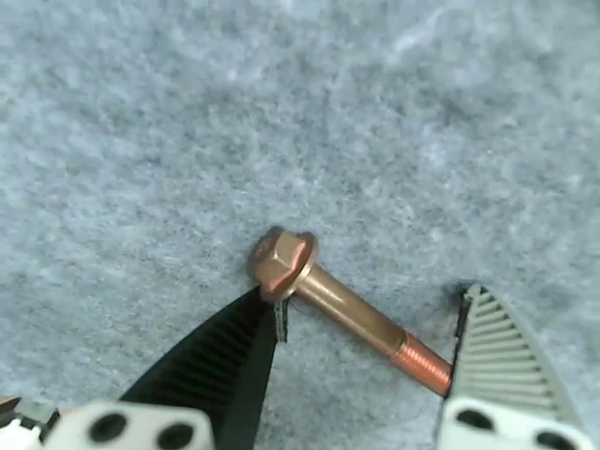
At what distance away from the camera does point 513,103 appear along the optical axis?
0.102 m

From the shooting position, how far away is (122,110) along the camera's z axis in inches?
4.21

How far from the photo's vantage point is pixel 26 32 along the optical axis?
3.91 inches

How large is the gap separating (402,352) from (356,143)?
0.061m

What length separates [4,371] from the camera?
15.2cm

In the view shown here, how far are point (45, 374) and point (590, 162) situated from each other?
0.601ft

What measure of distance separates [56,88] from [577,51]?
4.89 inches

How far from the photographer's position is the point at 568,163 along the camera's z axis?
0.107 meters

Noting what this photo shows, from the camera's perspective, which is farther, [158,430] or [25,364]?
[25,364]

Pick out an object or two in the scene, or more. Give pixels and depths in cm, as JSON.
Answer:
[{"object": "bolt", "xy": [333, 300], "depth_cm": 11.8}]

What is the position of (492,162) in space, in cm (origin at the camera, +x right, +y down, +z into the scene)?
(4.9, -1.6, 10.8)

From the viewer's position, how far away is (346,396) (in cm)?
14.8

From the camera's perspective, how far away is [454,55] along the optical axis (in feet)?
0.322

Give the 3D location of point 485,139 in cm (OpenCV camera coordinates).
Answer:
(4.6, -2.2, 10.6)

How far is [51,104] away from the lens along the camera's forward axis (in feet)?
0.352

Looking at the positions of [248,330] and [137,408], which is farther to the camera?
[248,330]

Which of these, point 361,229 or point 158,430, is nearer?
point 158,430
